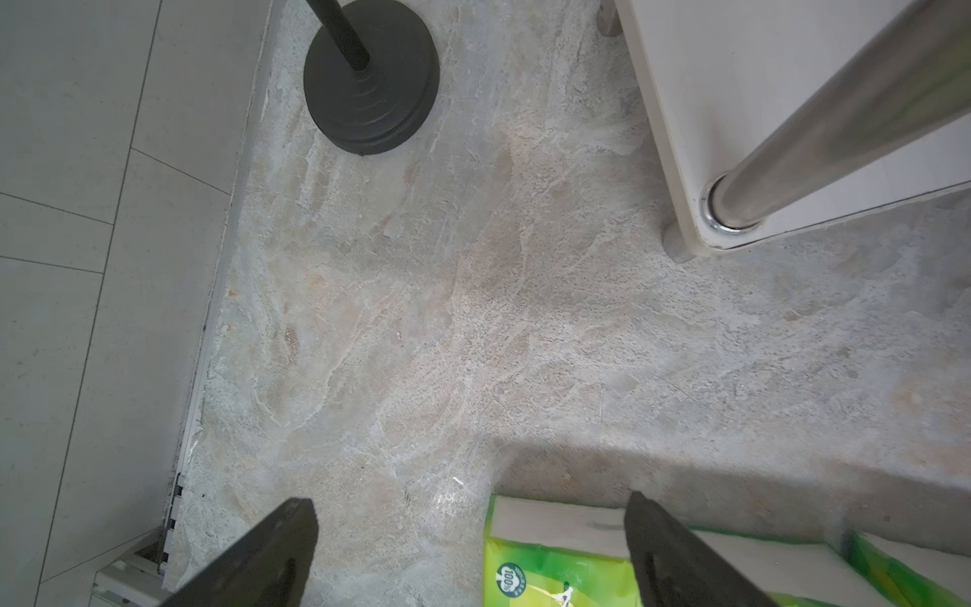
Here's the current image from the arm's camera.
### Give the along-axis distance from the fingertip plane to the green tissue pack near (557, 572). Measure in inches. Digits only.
1.4

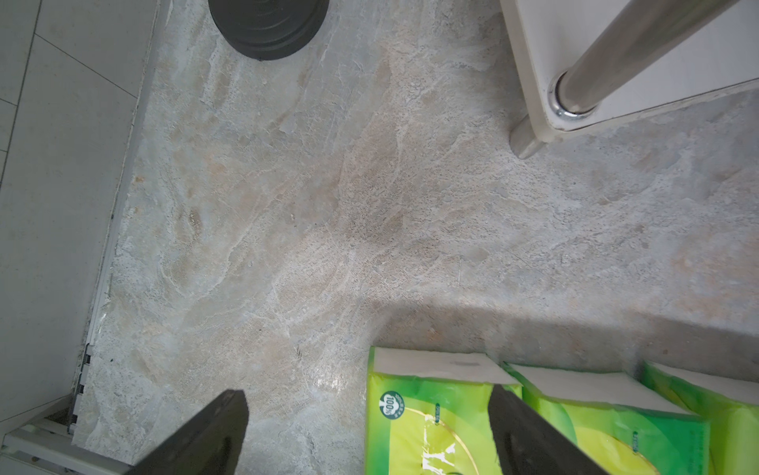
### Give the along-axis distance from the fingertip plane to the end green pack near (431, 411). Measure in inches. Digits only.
1.6

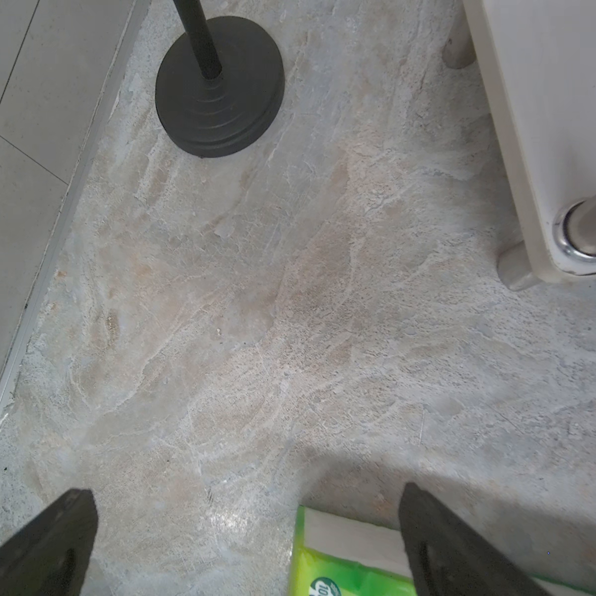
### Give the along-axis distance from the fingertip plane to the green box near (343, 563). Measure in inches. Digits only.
1.3

